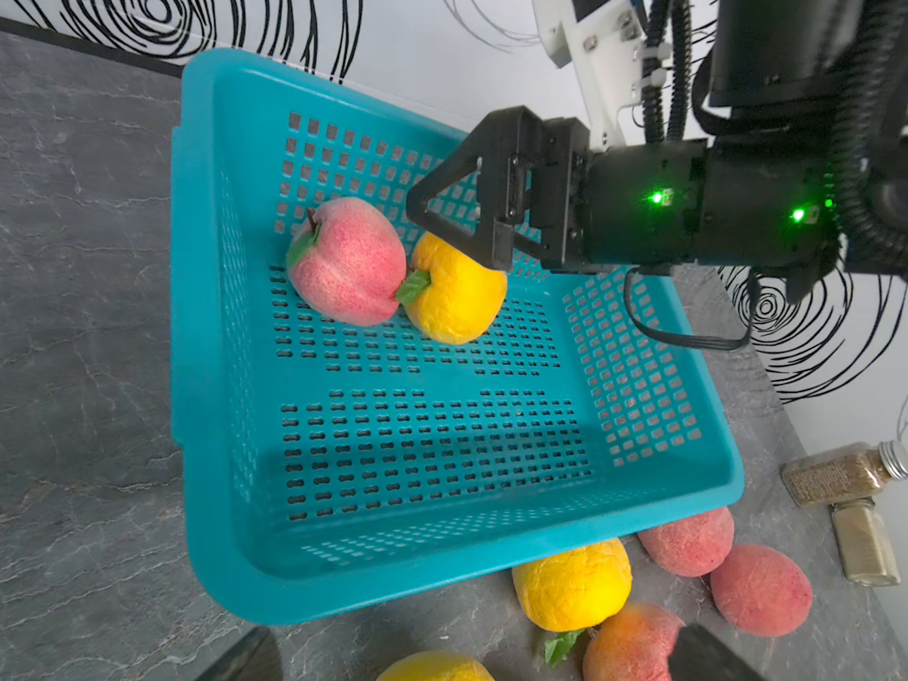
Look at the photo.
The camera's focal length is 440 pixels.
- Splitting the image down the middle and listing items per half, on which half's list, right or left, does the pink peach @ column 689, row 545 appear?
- right
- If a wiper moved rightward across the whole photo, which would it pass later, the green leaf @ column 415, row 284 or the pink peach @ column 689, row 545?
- the pink peach
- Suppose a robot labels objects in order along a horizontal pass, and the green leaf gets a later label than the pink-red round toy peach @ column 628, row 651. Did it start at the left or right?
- right
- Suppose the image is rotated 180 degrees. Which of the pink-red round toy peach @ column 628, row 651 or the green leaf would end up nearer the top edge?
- the pink-red round toy peach
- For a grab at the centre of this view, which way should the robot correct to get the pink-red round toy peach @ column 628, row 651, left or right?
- right
